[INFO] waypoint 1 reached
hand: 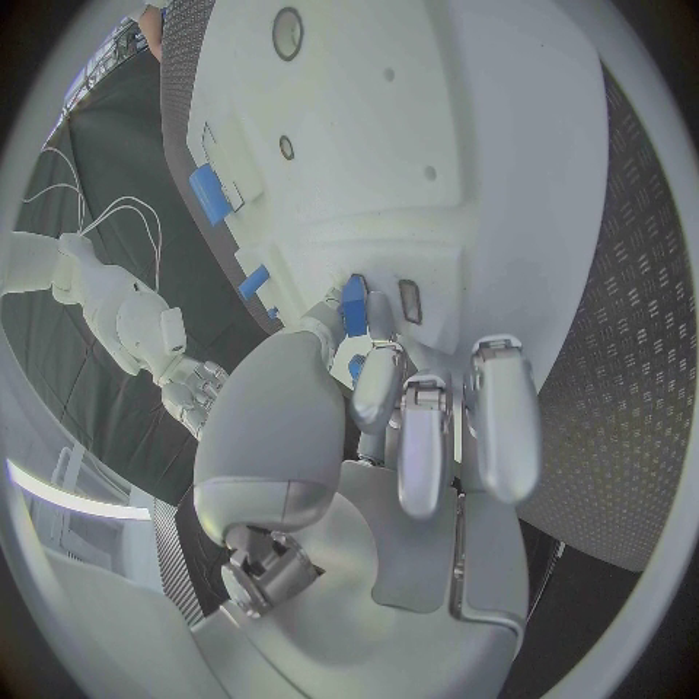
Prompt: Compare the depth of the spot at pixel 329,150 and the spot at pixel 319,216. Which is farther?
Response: spot at pixel 319,216

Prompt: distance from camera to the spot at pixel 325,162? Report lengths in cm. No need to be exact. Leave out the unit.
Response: 8

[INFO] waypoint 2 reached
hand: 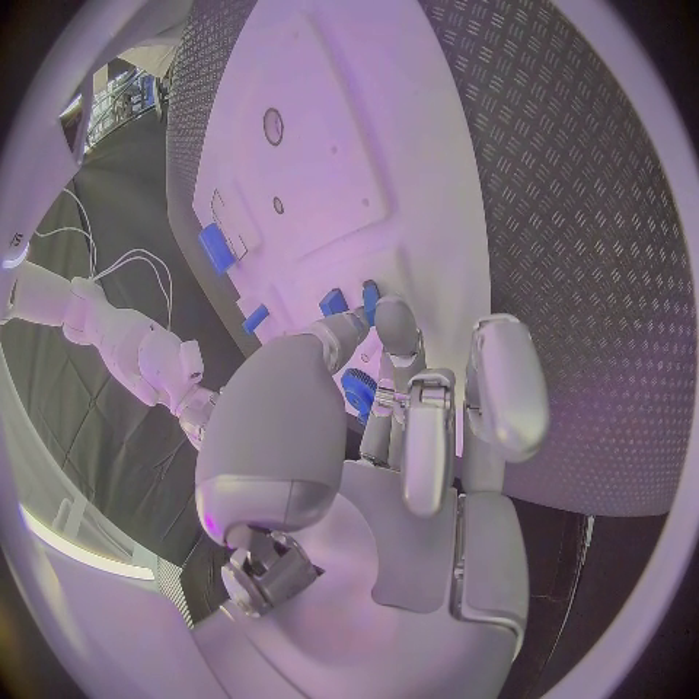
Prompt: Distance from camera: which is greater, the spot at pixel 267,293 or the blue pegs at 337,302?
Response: spot at pixel 267,293

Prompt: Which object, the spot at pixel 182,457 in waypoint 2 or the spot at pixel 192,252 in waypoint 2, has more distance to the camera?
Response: spot at pixel 182,457 in waypoint 2

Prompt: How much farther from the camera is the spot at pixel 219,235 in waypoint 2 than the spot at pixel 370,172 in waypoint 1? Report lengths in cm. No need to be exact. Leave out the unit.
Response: 16

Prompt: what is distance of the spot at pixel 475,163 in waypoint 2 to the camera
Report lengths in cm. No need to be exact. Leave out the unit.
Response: 7

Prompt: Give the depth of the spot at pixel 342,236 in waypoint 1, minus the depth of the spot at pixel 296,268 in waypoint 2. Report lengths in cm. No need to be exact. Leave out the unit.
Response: -7

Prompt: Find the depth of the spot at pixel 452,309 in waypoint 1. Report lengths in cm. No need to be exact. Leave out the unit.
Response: 9

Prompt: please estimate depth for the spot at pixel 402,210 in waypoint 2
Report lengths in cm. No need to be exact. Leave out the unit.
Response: 10

